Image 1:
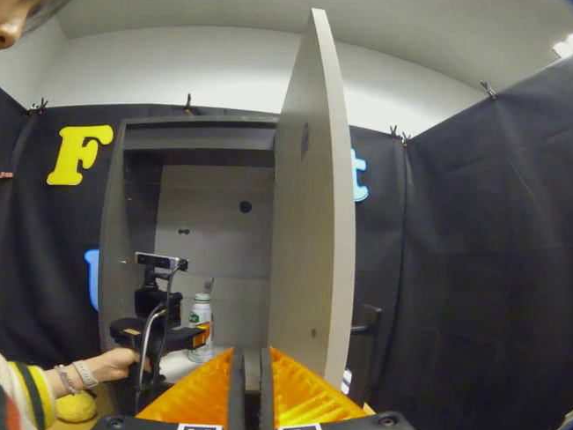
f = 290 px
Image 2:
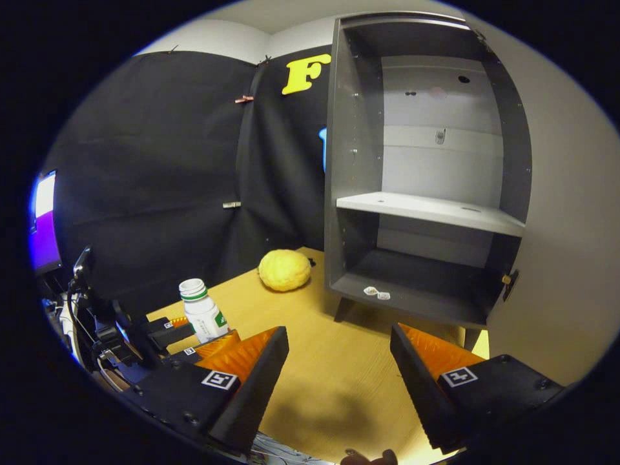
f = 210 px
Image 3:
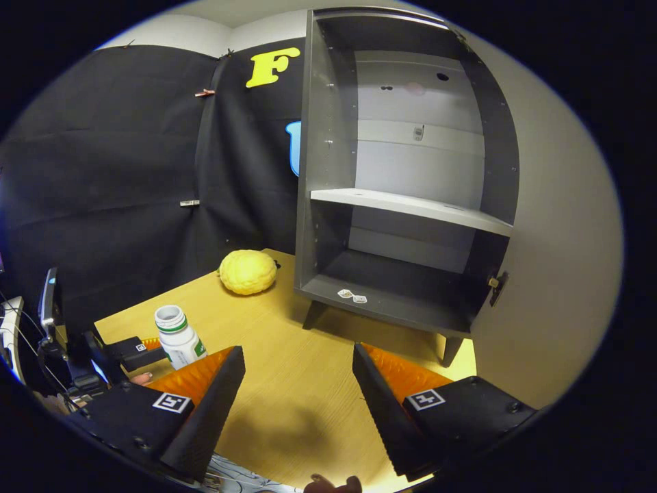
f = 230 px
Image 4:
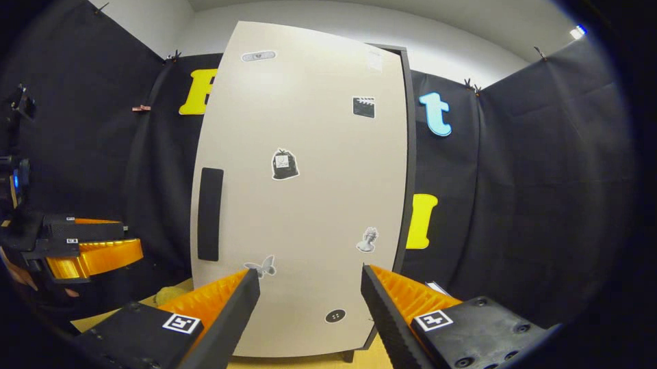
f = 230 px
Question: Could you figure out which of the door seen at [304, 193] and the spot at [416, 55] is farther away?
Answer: spot at [416, 55]

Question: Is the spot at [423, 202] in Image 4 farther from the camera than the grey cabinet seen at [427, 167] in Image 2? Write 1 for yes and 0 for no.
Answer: 1

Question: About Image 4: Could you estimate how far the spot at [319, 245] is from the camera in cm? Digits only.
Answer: 34.8

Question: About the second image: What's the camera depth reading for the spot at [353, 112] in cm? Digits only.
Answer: 36.1

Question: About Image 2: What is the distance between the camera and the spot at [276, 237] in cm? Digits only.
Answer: 100.8

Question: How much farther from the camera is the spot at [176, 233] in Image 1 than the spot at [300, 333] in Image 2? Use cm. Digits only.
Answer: 31.2

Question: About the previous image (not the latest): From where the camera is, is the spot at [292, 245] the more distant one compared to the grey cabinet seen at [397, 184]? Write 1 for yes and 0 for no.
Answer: 1

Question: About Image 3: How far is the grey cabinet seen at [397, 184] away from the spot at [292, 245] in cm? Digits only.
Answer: 50.3

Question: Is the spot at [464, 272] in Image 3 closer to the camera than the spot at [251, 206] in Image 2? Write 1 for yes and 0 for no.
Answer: 1

